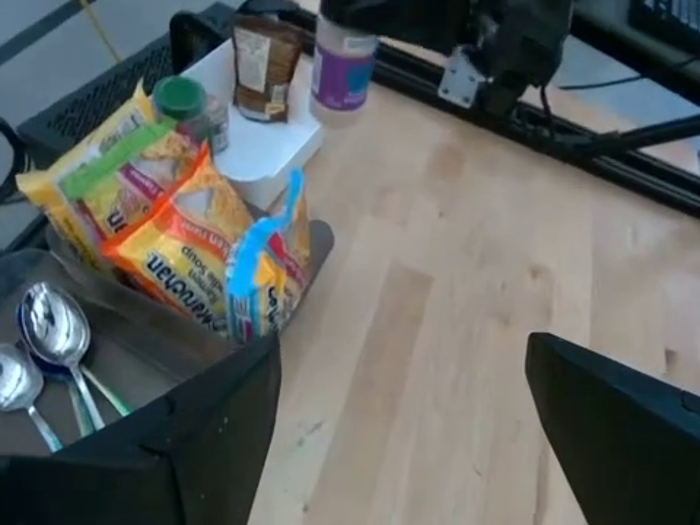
Estimate the camera's range to the tray near [269, 143].
[A] 39.5 cm [B] 56.2 cm
[B] 56.2 cm

Does the surface at [104, 156] lie farther from the camera than the surface at [633, 70]?
[A] Yes [B] No
[B] No

For the surface at [624, 123] and the surface at [181, 423], whose distance to the camera is larger?
[A] the surface at [624, 123] [B] the surface at [181, 423]
[A] the surface at [624, 123]

From the camera, how far is the surface at [283, 264]?
[A] 15.2 cm [B] 53.0 cm [C] 34.9 cm [D] 23.0 cm
[C] 34.9 cm

Find the depth of the surface at [21, 118].
[A] 161.1 cm [B] 75.4 cm
[A] 161.1 cm

